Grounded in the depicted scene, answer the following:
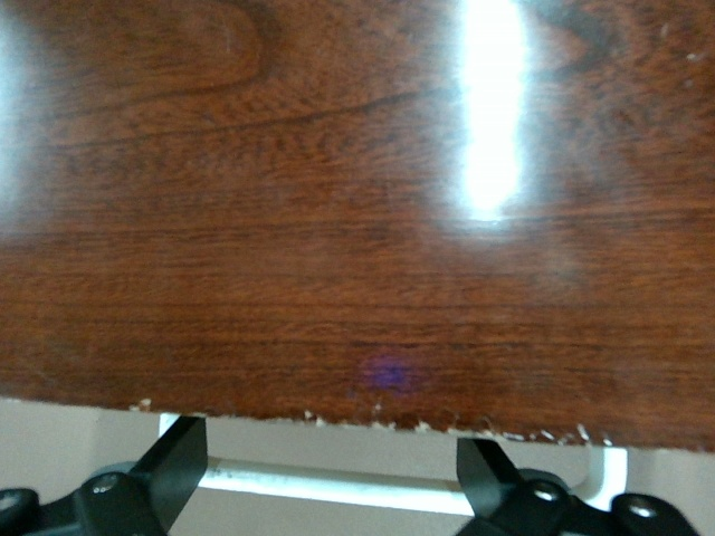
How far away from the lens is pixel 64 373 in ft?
0.38

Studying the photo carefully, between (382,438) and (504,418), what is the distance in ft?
0.37

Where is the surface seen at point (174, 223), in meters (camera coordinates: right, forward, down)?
(-0.051, 0.118, -0.013)

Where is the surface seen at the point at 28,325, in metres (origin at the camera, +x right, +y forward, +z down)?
(-0.093, 0.120, 0.015)

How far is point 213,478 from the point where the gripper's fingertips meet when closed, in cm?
5.0

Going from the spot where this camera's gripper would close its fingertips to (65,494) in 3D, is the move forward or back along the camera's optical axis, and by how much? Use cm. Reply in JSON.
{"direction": "forward", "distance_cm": 4.1}

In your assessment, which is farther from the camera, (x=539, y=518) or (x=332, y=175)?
(x=332, y=175)

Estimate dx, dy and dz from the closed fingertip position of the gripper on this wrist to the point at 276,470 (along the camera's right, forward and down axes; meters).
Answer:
(-0.022, 0.002, 0.014)

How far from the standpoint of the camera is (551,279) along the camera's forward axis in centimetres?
10.2

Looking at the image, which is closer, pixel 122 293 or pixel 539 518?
pixel 539 518

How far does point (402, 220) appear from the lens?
0.11m

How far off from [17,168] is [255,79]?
0.250 feet

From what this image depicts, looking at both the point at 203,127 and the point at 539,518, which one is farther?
the point at 203,127

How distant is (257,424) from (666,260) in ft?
0.57

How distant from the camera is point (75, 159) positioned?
12.5 centimetres

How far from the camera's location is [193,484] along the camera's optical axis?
139mm

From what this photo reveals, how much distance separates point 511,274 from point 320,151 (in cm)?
5.8

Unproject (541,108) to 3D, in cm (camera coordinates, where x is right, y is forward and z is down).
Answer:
(4.6, 10.9, -4.2)

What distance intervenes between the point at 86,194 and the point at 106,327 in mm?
39

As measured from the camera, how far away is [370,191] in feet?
0.36

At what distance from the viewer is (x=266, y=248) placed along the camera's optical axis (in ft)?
0.37

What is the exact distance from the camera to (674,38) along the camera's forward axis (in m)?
0.11

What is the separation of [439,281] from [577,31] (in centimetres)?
7.5

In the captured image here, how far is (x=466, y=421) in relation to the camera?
100mm

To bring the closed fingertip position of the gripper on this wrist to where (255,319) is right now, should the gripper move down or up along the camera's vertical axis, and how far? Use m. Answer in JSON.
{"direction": "up", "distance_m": 0.050}
